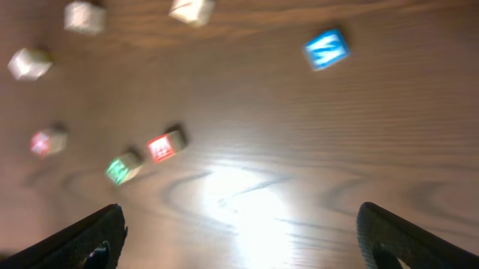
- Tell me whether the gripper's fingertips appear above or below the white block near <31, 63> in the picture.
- below
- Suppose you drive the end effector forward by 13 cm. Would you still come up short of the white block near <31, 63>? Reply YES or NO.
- YES
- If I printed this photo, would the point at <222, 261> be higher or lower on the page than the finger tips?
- lower
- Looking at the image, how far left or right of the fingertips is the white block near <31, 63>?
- 318 mm left
